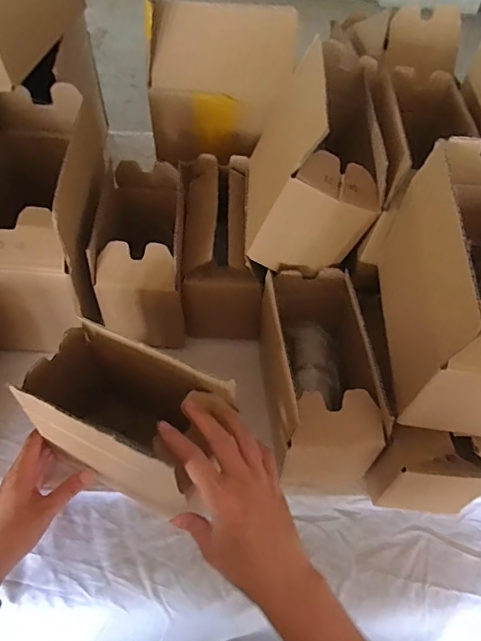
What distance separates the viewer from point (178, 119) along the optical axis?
25.43 inches

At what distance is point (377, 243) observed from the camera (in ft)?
1.561

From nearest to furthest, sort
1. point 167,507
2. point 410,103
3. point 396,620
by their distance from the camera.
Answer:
point 167,507, point 396,620, point 410,103

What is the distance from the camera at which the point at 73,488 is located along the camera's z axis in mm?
461

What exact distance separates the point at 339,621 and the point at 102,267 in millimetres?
398

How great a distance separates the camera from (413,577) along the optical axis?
474 millimetres

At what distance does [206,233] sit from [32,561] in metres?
0.398

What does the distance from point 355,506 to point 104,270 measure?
1.242ft

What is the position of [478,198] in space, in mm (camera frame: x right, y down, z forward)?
(200, -103, 398)

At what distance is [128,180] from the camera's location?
1.971 ft

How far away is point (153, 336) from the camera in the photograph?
0.581 m

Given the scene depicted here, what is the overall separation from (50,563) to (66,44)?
2.100 ft

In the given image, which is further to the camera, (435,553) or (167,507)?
(435,553)

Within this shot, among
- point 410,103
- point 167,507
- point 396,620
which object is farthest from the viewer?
point 410,103

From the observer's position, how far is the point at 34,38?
1.837 feet

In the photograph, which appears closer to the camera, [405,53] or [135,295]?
[135,295]

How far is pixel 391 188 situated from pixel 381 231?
0.048 metres

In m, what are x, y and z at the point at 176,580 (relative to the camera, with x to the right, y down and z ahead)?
(-0.065, 0.262, 0.459)

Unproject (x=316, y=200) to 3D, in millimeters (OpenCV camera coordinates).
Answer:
(70, -110, 430)

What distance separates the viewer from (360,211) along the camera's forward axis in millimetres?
433

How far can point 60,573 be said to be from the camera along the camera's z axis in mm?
460

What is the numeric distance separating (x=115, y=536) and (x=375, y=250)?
402 mm

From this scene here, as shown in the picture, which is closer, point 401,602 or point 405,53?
point 401,602
